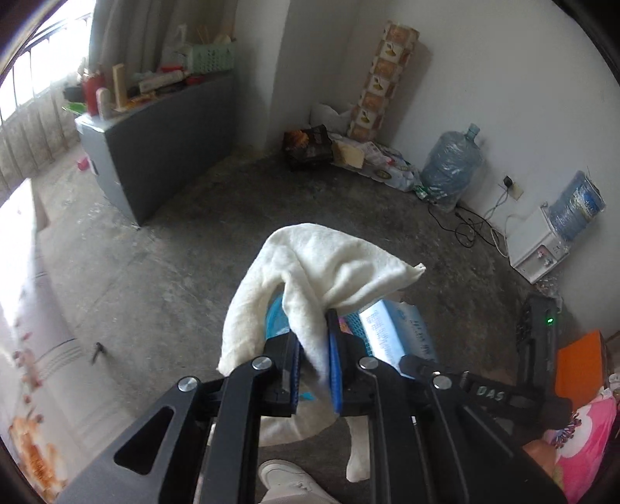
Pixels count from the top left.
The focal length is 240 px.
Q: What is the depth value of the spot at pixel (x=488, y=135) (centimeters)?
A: Roughly 90.6 centimeters.
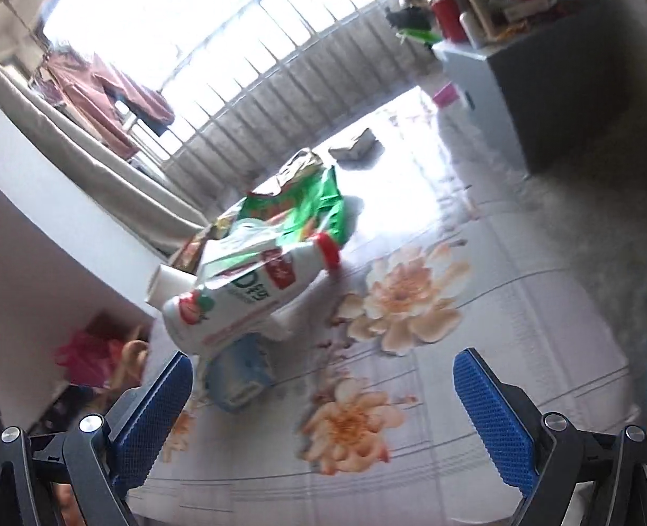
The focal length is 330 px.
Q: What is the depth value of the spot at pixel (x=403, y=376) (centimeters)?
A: Roughly 21.9 centimeters.
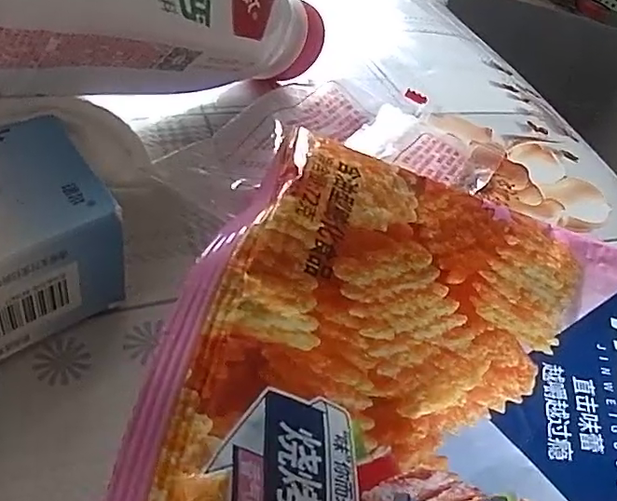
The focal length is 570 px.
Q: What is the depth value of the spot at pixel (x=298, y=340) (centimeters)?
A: Roughly 11.9 centimeters.
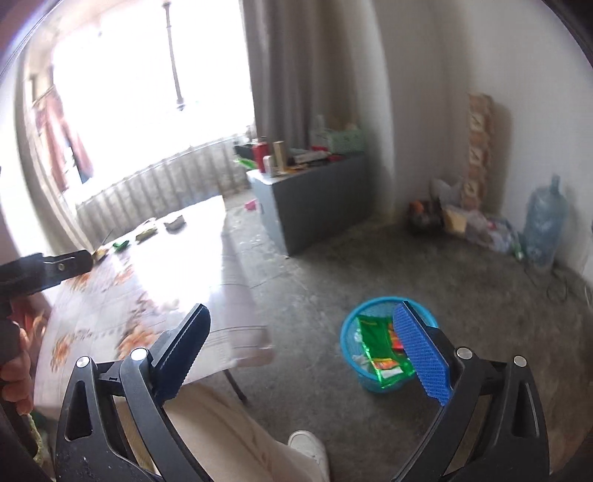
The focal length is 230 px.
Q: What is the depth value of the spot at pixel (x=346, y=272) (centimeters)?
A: Roughly 98.4 centimeters.
